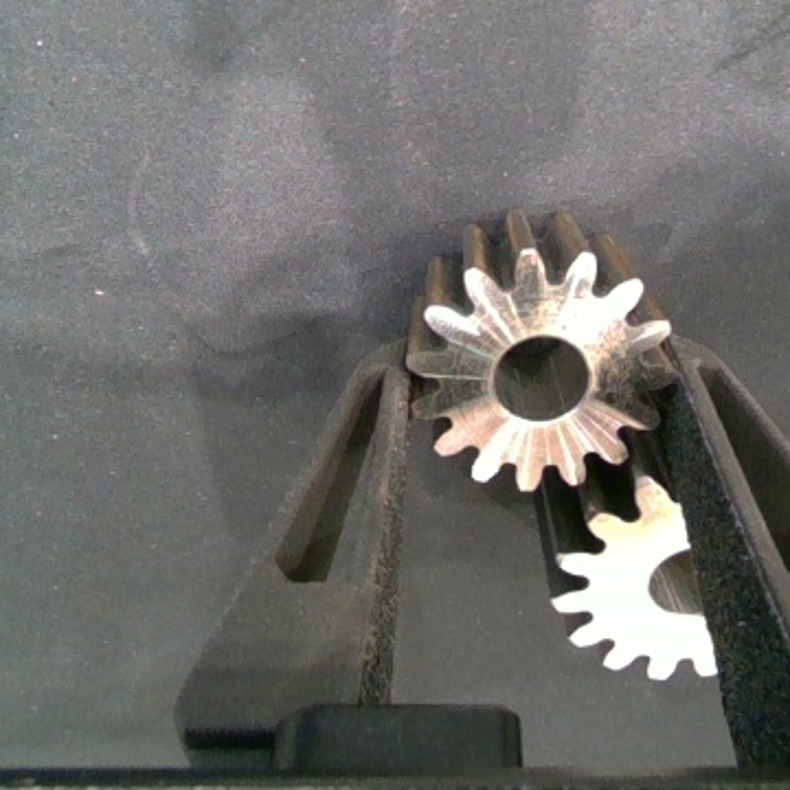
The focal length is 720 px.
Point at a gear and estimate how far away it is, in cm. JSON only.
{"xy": [547, 336], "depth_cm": 10.6}
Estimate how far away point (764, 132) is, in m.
0.12
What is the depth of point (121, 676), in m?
0.18
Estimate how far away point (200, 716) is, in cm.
6.3
